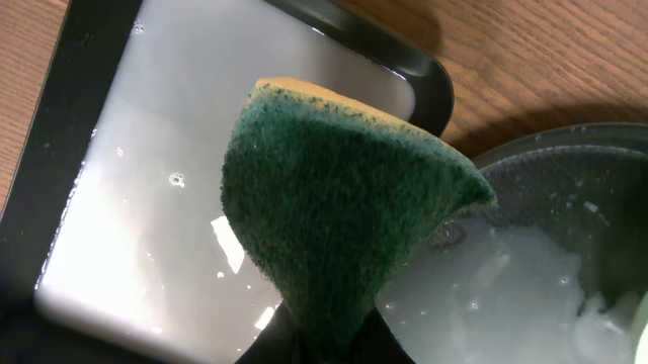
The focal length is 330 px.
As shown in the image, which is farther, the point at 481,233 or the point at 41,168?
the point at 481,233

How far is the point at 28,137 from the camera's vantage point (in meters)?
0.158

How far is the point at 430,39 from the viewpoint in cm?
20.3

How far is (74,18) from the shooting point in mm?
151

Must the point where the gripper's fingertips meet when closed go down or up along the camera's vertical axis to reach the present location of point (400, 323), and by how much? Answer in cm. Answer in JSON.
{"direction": "down", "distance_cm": 7.1}

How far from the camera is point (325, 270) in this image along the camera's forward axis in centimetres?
6.9

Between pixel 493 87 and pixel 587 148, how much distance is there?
7.7 centimetres

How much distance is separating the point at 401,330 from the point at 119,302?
0.668 feet

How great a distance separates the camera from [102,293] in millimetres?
227

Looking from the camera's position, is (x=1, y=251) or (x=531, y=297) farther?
(x=531, y=297)

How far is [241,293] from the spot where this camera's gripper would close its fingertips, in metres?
0.158

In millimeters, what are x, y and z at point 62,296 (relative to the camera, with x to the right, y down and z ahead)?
(-183, 79, 225)

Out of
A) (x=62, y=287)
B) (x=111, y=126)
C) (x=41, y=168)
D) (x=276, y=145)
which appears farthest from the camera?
(x=62, y=287)

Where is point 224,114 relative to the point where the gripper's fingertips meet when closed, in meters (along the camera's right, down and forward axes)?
(-0.062, -0.076, 0.109)

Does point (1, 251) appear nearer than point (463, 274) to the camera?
Yes

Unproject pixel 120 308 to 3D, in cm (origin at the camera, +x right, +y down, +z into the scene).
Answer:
(-14.6, 9.0, 23.1)

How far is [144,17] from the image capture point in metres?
0.188

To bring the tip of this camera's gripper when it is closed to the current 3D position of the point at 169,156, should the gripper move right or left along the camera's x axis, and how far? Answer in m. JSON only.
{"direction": "left", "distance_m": 0.099}

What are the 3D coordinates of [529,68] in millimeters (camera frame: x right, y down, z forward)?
(131, -74, 210)

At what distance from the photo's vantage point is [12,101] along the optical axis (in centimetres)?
19.6

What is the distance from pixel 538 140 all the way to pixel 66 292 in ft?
1.101

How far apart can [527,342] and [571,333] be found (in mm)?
35

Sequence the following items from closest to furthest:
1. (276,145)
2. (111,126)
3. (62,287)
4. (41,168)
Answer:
(276,145) → (41,168) → (111,126) → (62,287)

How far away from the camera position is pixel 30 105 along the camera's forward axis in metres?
0.197

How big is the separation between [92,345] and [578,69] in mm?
382

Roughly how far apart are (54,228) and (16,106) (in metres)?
0.077

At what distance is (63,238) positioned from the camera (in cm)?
21.6
